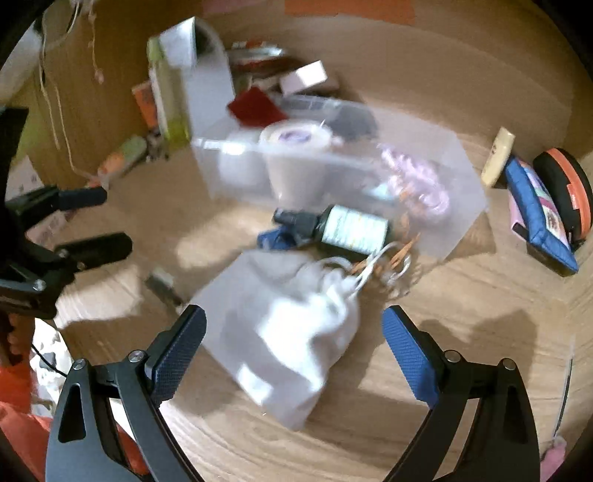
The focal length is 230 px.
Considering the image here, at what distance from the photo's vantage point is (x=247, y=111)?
0.675 feet

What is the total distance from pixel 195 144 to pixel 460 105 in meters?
0.366

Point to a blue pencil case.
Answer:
(537, 215)

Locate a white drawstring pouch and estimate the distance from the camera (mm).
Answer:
[293,341], 107 mm

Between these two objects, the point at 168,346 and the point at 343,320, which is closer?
the point at 168,346

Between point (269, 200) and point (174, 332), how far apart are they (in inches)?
5.96

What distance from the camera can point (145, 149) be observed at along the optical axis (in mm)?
314

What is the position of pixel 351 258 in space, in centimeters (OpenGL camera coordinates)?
(4.2, -0.8, -16.1)

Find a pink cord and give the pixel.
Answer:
(415,182)

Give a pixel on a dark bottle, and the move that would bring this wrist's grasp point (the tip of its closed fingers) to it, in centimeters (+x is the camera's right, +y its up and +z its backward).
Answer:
(348,230), offset (3.7, 4.8, -2.4)

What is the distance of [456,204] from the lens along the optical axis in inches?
5.05

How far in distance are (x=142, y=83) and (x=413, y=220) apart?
480 mm

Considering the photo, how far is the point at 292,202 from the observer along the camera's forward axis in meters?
0.198

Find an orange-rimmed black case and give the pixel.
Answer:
(567, 193)

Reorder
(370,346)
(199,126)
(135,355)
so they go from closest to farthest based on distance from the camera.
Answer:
(135,355), (370,346), (199,126)

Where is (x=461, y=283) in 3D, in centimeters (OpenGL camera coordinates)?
(14.7, -3.1, -15.9)

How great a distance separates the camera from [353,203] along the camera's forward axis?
0.172 meters

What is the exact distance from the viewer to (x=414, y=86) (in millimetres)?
244

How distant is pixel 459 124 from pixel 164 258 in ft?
1.429

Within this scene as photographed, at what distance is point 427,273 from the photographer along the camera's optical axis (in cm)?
16.9

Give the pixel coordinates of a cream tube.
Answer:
[499, 158]

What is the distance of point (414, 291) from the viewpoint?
0.160m

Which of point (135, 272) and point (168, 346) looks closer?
point (168, 346)
